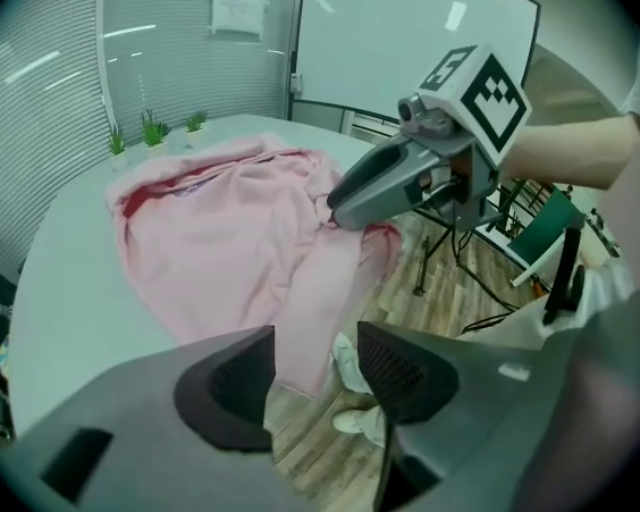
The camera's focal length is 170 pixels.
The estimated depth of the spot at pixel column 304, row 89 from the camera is 76.1 cm.
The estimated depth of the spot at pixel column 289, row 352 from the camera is 10.5 cm.
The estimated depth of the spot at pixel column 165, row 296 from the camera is 11.4 cm.
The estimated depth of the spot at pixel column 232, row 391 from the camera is 6.6 cm.
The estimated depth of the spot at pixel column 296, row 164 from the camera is 27.9 cm.
